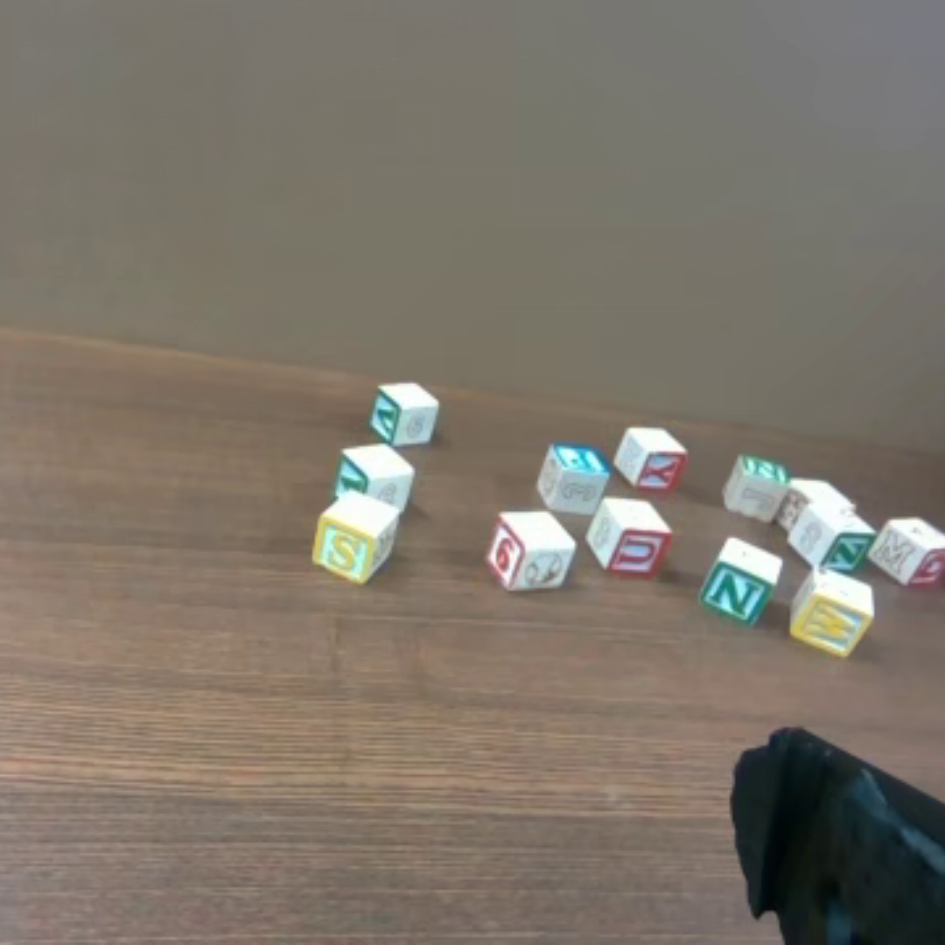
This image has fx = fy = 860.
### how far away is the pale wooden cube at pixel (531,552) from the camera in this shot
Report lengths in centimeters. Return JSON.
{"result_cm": 41.7}

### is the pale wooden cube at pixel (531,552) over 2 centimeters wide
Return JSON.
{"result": true}

